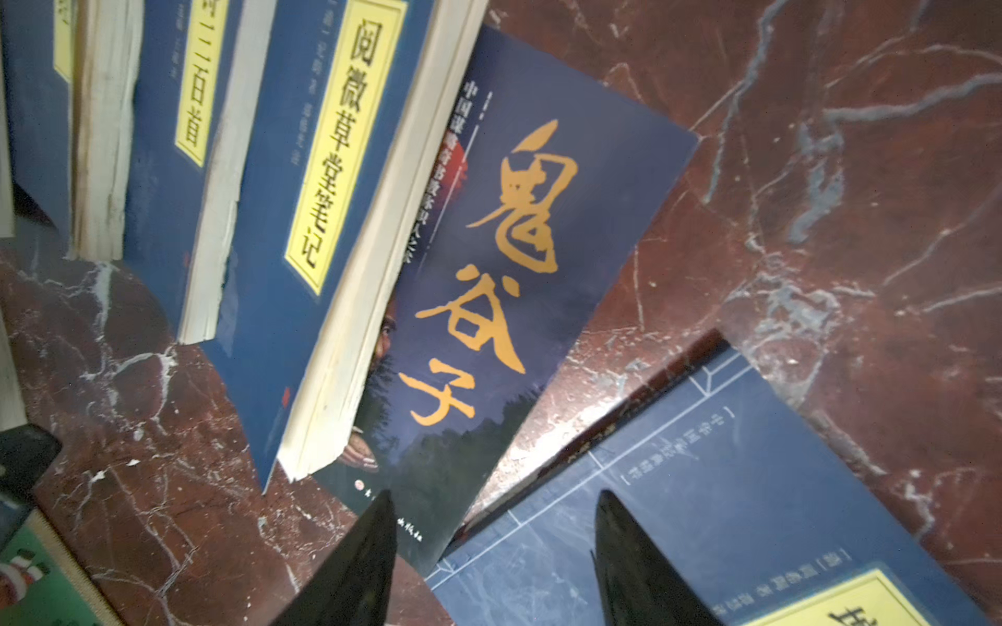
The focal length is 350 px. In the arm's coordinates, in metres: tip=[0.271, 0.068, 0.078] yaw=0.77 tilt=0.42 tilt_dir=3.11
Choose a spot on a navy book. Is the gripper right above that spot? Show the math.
Navy book: at (561, 164)
Spot straight below the gripper: (531, 421)
Offset right in the picture: about 0.009 m
Offset up in the picture: about 0.091 m
Picture right, in the arm's axes = (cos(yaw), sin(yaw)) = (cos(0.77), sin(0.77)) = (0.718, 0.696)
Picture up, in the arm's axes = (-sin(yaw), cos(yaw)) = (-0.696, 0.718)
Move = offset right * picture right + offset up * picture up = 0.009 * (0.718, 0.696) + 0.091 * (-0.696, 0.718) = (-0.057, 0.072) m
New position = tip + move = (0.271, 0.068) + (-0.057, 0.072) = (0.214, 0.140) m
Distance to move = sqrt((-0.057)^2 + 0.072^2) = 0.092 m
Lined up (within 0.02 m)? 0.092 >= 0.02, so no
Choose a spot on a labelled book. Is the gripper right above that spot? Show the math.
Labelled book: at (367, 61)
Spot straight below the gripper: (531, 421)
Offset right in the picture: about -0.051 m
Offset up in the picture: about 0.119 m
Picture right, in the arm's axes = (cos(yaw), sin(yaw)) = (cos(0.77), sin(0.77)) = (0.718, 0.696)
Picture up, in the arm's axes = (-sin(yaw), cos(yaw)) = (-0.696, 0.718)
Move = offset right * picture right + offset up * picture up = -0.051 * (0.718, 0.696) + 0.119 * (-0.696, 0.718) = (-0.119, 0.050) m
New position = tip + move = (0.271, 0.068) + (-0.119, 0.050) = (0.152, 0.118) m
Distance to move = sqrt((-0.119)^2 + 0.050^2) = 0.129 m
Lined up (within 0.02 m)? 0.129 >= 0.02, so no
